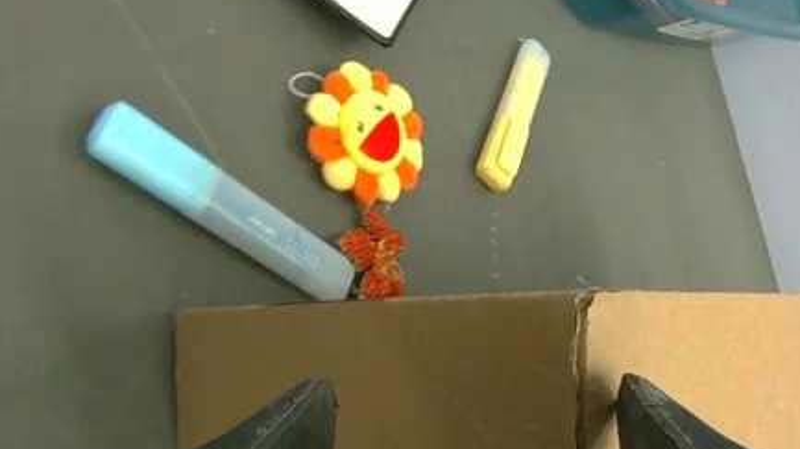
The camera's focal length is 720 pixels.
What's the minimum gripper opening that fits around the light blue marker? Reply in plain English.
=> Looks like 23mm.
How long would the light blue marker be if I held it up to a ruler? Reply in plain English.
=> Roughly 117mm.
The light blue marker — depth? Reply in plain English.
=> The depth is 257mm.
